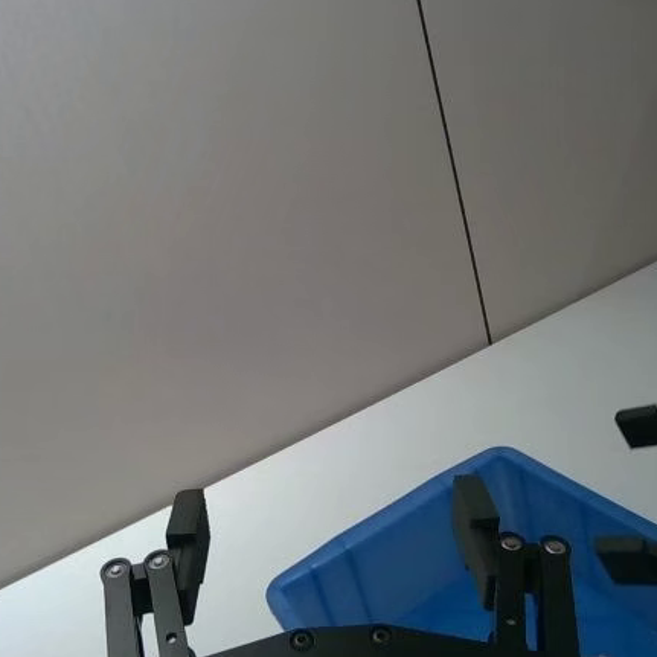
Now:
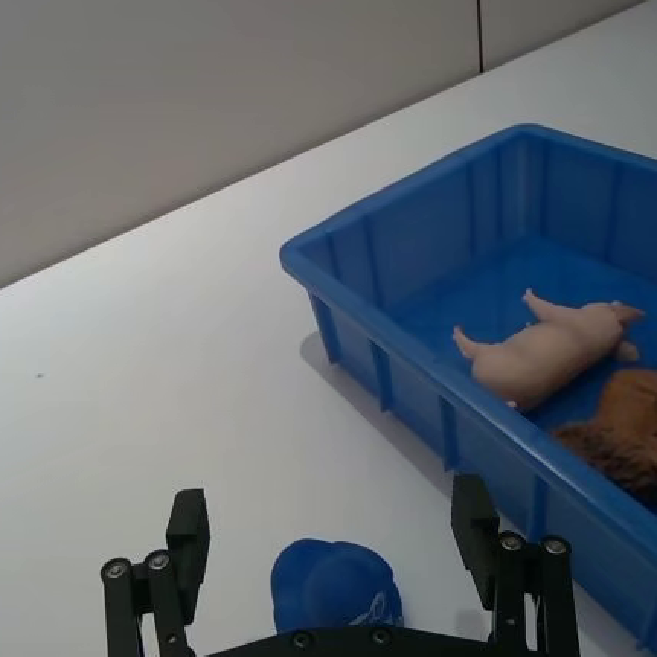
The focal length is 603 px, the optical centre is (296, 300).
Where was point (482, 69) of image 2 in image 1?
[490, 340]
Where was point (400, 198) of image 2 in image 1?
[381, 530]
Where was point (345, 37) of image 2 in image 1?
[356, 326]
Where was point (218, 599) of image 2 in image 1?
out of view
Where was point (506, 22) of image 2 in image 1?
[508, 297]
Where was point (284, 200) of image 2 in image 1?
[299, 485]
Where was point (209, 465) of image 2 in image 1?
out of view
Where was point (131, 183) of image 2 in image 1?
[162, 467]
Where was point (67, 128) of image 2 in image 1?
[107, 425]
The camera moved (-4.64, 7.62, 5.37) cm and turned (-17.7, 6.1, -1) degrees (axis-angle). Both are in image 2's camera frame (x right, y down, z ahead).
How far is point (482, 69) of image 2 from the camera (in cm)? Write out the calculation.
Same point in image 1: (490, 340)
Lens distortion: small
With the camera's turn undone = (490, 340) rotated by (17.7, -6.1, 1) degrees = (426, 155)
Parallax in y = 155 - 69 = 86 px
Pixels from centre = 155 - 300 = -145 px
Depth = (focal length * move down - pixels from centre * move ahead) / parallax = (603 * 7.62 - (-145) * 5.37) / 86 = (4594.86 - (-778.65)) / 86 = 5373.51 / 86 = 62.5 cm
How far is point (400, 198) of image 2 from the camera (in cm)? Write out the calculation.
Same point in image 1: (381, 530)
Lens distortion: small
With the camera's turn undone = (381, 530) rotated by (17.7, -6.1, 1) degrees = (310, 333)
Parallax in y = 333 - 198 = 135 px
Pixels from centre = 333 - 300 = 33 px
Depth = (focal length * move down - pixels from centre * move ahead) / parallax = (603 * 7.62 - 33 * 5.37) / 135 = (4594.86 - 177.21) / 135 = 4417.65 / 135 = 32.7 cm
